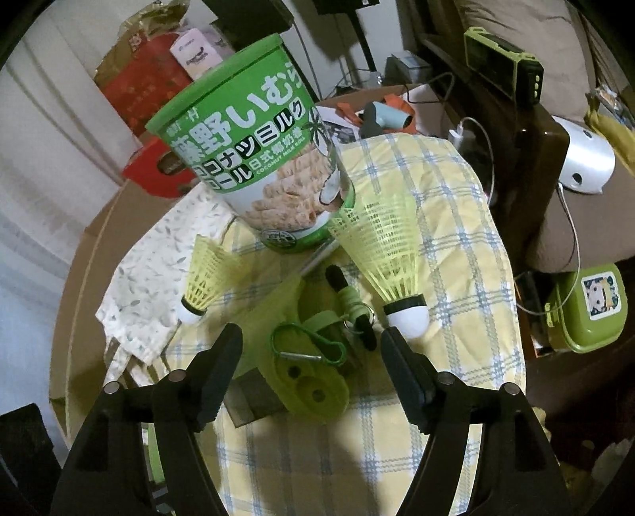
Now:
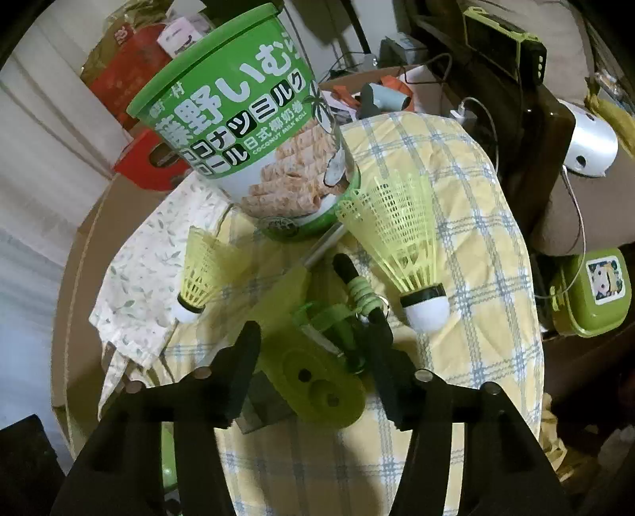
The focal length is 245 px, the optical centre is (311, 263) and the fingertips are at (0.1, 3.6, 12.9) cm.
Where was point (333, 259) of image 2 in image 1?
[326, 270]
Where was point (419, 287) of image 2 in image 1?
[400, 296]
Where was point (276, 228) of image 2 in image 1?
[275, 240]
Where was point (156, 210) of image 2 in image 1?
[164, 217]
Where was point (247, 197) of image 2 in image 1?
[250, 212]
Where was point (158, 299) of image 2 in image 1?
[163, 300]
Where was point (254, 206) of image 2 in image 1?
[256, 219]
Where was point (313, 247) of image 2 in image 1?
[308, 258]
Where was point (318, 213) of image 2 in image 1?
[314, 228]
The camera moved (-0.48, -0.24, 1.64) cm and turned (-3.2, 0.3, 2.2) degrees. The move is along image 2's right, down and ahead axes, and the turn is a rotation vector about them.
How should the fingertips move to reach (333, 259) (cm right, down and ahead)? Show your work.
Match in image 1: (326, 270)
Lens distortion: small
With the camera's turn undone = (326, 270) rotated by (3.2, -0.3, -2.2) degrees = (325, 256)
Disparity in x = 325 − 333 = -8 px, too small to triangulate
Depth by eye ≈ 16.1 cm
Right of the camera = (x − centre x) × depth / focal length = (333 − 311) × 16.1 / 245 = 1.4 cm
Down from the camera = (y − centre y) × depth / focal length = (259 − 263) × 16.1 / 245 = -0.3 cm
From the fingertips = (right, down, depth) − fingertips = (1.4, -0.3, 16.1) − (0.1, 3.6, 12.9) = (1.3, -3.9, 3.2) cm
Between the fingers? no
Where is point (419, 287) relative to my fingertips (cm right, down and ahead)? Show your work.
Match in image 1: (400, 296)
Lens distortion: too large to triangulate
Depth by eye ≈ 11.6 cm
Right of the camera ≈ 5.5 cm
Down from the camera ≈ 1.2 cm
From the fingertips = (right, down, depth) − fingertips = (5.5, 1.2, 11.6) − (0.1, 3.6, 12.9) = (5.4, -2.4, -1.3) cm
Between the fingers? no
